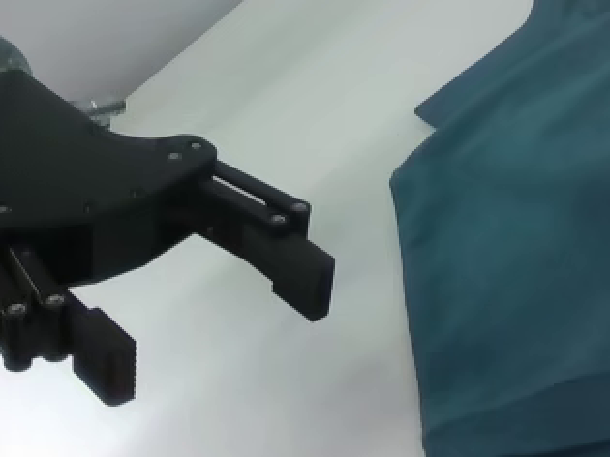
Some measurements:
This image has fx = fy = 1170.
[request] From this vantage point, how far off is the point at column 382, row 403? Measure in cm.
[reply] Close to 42.1 centimetres.
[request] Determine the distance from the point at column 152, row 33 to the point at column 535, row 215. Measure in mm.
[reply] It's about 463 millimetres.
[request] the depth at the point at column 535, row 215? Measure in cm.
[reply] About 44.3 centimetres from the camera.
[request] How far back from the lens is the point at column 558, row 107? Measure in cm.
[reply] 47.9 centimetres or so.
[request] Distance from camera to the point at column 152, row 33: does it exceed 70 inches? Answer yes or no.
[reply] no
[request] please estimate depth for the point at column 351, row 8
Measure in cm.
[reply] It's roughly 69.0 centimetres from the lens.
